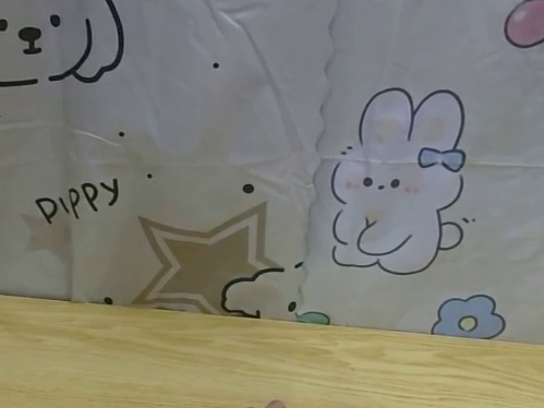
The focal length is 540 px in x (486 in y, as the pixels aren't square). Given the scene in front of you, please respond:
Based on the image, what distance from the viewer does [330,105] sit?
0.627 metres

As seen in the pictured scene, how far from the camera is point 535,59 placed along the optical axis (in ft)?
2.019

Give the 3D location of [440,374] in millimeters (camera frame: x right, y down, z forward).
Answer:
(207, 233, 664)

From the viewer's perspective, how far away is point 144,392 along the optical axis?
0.587 m

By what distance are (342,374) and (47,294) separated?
420 millimetres

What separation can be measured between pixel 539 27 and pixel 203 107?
0.350 meters

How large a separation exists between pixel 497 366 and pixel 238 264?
0.358 meters

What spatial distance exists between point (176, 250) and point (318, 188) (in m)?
0.200

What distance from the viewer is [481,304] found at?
2.405 feet

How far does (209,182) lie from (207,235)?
79mm

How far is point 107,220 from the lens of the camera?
667 millimetres

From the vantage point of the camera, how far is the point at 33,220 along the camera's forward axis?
696mm

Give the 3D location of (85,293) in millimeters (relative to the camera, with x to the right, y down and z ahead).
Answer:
(-261, 137, 720)

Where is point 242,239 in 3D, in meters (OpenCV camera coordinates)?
(-0.038, 0.050, 0.680)

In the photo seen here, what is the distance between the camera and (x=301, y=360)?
0.663 meters

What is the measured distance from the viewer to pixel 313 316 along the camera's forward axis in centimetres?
73.7

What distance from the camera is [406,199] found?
26.86 inches

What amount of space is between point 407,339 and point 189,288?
0.304 meters
